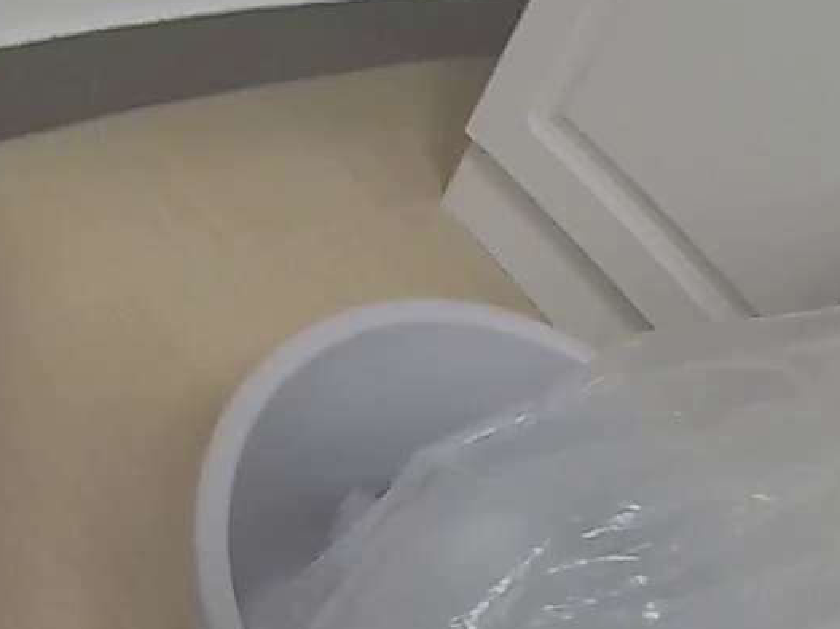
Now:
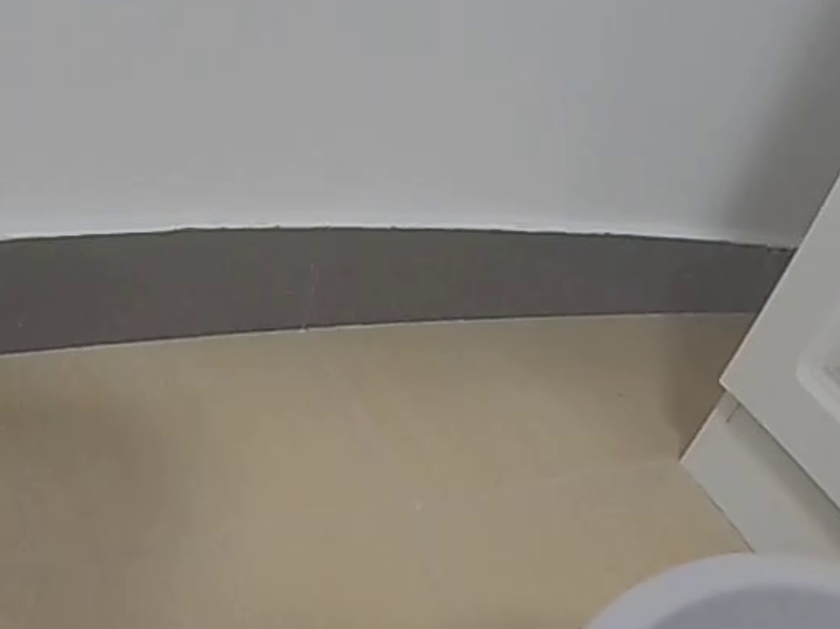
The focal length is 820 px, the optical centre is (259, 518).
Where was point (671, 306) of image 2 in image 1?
[429, 54]
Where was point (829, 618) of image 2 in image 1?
[459, 342]
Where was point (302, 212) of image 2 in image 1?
[74, 18]
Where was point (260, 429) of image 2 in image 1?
[62, 220]
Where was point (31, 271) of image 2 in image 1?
out of view
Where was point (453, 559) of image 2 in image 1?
[239, 311]
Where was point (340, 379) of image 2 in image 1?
[128, 163]
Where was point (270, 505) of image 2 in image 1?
[78, 287]
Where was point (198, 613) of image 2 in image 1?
[32, 388]
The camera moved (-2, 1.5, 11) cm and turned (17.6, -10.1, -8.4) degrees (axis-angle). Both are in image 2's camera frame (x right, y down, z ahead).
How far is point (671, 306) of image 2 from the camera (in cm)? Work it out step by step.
Match in image 1: (429, 54)
Lens distortion: too large to triangulate
Estimated depth: about 80.9 cm
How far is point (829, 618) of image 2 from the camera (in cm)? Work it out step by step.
Match in image 1: (459, 342)
Lens distortion: too large to triangulate
Estimated depth: about 20.2 cm
